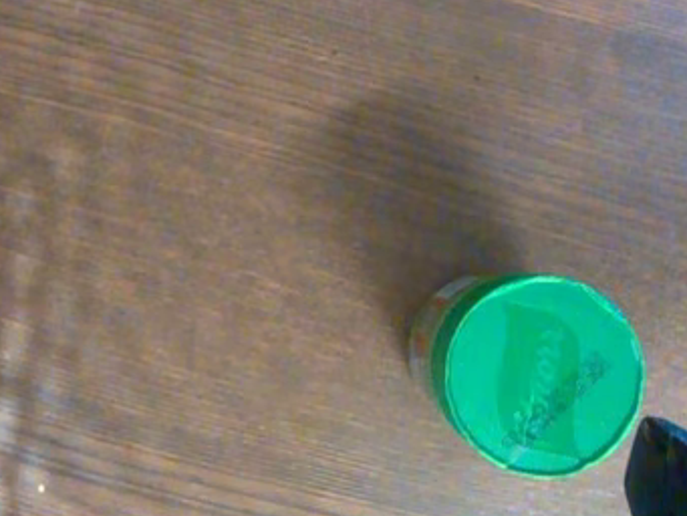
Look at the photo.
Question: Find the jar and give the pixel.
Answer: (538, 375)

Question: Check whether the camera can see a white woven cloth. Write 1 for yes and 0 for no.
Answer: 0

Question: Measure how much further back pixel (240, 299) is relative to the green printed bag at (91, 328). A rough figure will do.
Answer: I'd need a view that shows the green printed bag, and this one doesn't.

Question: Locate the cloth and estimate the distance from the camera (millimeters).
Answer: This photo doesn't show any cloth.

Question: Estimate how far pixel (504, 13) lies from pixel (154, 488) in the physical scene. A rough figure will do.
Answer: Roughly 276 millimetres in a straight line.

